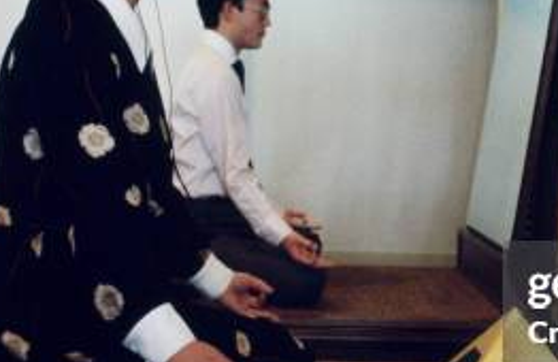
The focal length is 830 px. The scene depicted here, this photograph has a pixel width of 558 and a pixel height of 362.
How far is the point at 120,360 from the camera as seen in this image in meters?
1.30

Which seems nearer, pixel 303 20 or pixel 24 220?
pixel 24 220

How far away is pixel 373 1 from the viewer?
436cm

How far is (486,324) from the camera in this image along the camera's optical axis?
91.2 inches

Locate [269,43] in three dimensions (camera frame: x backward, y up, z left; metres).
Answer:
(-4.42, 0.73, 0.04)

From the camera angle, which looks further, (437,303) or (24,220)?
(437,303)

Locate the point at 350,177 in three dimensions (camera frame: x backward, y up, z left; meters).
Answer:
(-4.44, 0.02, -0.39)

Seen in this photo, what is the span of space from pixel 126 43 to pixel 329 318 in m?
1.22

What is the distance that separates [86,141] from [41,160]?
9cm

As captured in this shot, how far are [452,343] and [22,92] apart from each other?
1.43 m

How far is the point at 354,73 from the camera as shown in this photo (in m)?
4.41

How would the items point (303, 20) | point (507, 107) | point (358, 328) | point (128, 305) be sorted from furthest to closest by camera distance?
point (303, 20), point (507, 107), point (358, 328), point (128, 305)

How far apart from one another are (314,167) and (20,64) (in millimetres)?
3230

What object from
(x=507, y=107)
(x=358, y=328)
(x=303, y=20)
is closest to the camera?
(x=358, y=328)

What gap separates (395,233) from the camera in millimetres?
4435

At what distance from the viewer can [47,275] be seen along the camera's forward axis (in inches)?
49.8

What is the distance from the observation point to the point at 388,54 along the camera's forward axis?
439cm

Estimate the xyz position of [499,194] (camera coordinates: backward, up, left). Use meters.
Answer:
(-2.84, -0.05, -0.78)

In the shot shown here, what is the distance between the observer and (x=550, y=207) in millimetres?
2494

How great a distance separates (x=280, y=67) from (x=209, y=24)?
5.82 ft

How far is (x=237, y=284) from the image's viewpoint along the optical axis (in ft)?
5.38

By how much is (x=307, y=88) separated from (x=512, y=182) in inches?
76.4
